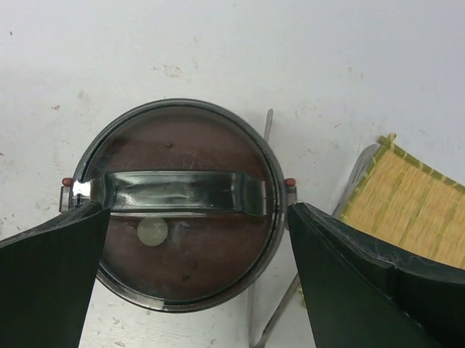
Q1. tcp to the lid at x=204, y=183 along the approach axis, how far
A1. 0.03 meters

